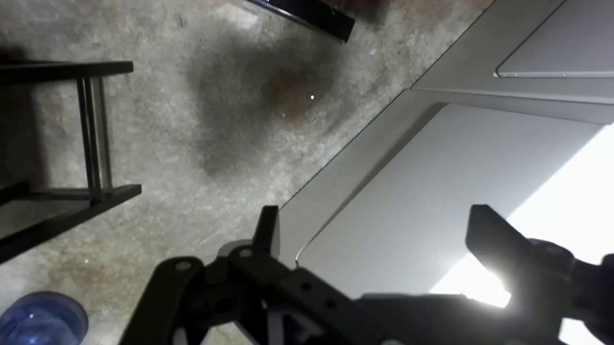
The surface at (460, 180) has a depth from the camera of 65.6 cm.
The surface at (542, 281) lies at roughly 9.3 cm from the camera.
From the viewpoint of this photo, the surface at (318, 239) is 92.1 cm away.
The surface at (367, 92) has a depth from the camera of 129.6 cm.
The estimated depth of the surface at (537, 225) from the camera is 50.4 cm.
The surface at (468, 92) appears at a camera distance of 93.2 cm.
